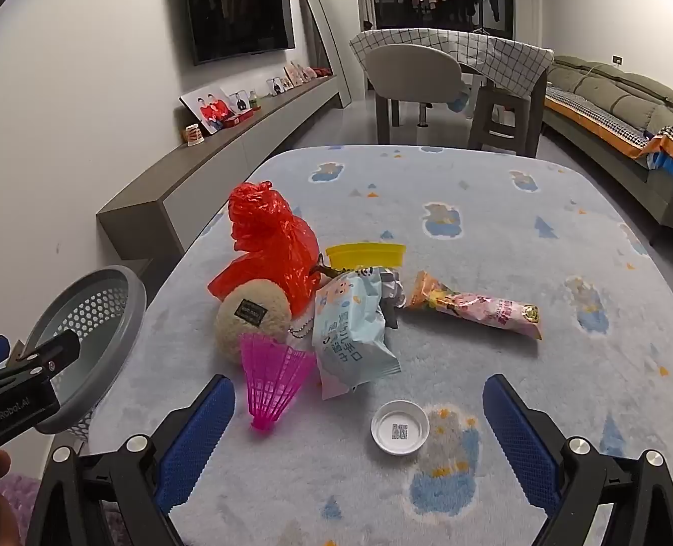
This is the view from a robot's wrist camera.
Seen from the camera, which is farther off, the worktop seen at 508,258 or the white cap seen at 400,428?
The worktop.
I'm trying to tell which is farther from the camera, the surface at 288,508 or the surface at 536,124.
The surface at 536,124.
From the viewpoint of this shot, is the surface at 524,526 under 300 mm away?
Yes.
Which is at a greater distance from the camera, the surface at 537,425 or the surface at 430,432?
The surface at 430,432.
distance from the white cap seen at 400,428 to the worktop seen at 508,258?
Around 235 mm.
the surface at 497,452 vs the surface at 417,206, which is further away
The surface at 417,206.
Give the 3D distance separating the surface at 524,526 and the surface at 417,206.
Around 391 mm.
